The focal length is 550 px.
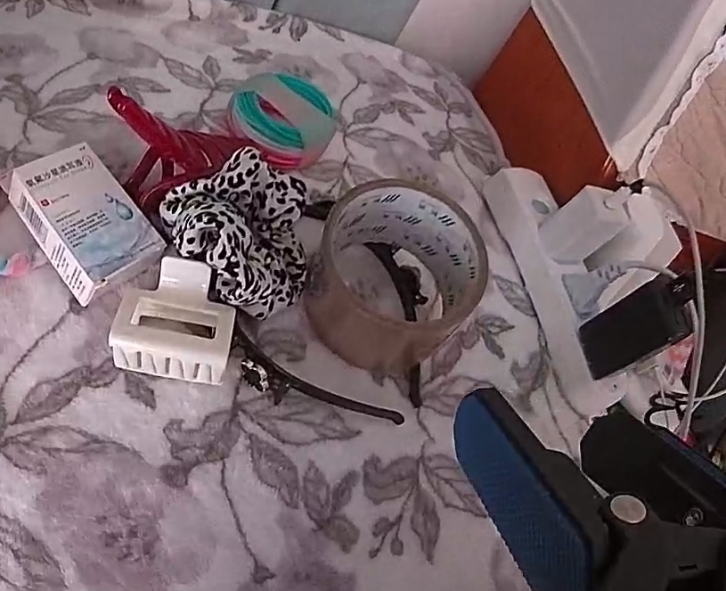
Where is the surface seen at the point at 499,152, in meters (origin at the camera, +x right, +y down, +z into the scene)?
(0.124, -0.119, 0.459)

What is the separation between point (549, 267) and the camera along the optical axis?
1.177 ft

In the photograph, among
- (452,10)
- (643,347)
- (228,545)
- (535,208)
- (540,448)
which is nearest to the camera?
(540,448)

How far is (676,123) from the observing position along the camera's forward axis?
13.36 inches

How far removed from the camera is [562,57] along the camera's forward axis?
0.39m

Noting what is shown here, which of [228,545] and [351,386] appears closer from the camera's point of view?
[228,545]

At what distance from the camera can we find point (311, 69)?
40.3 centimetres

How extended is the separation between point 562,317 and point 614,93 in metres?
0.17

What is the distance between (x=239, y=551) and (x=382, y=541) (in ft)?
0.22

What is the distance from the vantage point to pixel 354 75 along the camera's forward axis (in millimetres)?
425

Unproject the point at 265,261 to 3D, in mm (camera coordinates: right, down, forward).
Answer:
(-45, -15, 248)

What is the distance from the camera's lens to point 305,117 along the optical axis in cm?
32.6

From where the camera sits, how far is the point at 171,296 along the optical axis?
23.1cm

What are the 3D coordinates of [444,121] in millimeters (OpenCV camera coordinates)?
(74, -143, 445)

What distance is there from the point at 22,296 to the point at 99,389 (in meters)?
0.06

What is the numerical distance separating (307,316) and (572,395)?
0.19 meters

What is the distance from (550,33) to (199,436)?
1.323 ft

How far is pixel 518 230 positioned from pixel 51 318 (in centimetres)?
30.5

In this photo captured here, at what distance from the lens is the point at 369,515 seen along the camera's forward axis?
9.62 inches

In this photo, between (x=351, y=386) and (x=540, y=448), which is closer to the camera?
(x=540, y=448)

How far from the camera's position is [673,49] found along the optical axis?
30.5 cm

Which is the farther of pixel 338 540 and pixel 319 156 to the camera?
pixel 319 156

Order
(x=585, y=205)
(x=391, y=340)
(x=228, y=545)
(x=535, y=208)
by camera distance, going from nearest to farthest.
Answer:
(x=228, y=545)
(x=391, y=340)
(x=585, y=205)
(x=535, y=208)
